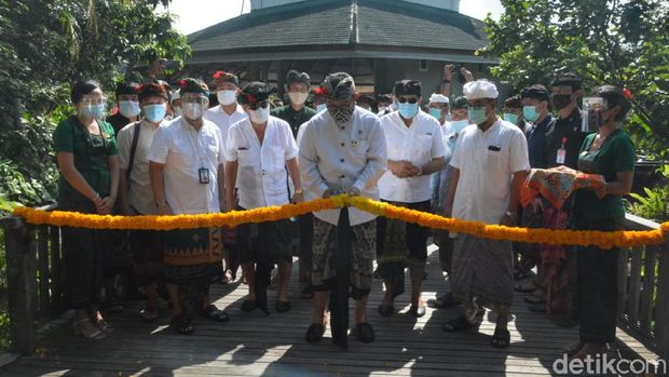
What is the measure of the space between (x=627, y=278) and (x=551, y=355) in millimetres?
1113

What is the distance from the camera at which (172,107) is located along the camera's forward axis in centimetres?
673

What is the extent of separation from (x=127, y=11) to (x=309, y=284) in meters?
7.72

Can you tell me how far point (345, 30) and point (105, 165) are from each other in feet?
45.3

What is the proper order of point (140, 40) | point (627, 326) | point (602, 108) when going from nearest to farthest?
point (602, 108) → point (627, 326) → point (140, 40)

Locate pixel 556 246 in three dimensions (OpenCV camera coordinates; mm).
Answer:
(1895, 498, 4949)

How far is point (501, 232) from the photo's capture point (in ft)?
13.5

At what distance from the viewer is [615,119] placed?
3.92 metres

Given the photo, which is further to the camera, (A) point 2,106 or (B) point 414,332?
(A) point 2,106

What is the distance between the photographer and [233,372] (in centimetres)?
400

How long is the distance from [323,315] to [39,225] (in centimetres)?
224

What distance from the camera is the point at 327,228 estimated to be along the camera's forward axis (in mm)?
4383

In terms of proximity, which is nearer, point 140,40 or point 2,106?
point 2,106

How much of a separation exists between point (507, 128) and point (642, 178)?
665 centimetres

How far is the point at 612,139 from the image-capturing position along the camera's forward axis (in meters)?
3.88

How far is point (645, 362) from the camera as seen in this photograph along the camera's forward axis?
4152 mm

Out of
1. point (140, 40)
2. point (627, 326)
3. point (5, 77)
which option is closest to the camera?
point (627, 326)

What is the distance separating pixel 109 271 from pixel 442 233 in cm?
308

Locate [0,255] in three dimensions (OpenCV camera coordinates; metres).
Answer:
(-3.21, 0.64, 5.57)

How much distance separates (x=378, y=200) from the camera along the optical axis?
14.8ft

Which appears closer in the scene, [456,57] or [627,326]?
[627,326]

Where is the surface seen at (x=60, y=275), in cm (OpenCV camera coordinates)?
(-226, 72, 478)

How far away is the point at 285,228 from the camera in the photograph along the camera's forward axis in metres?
5.27
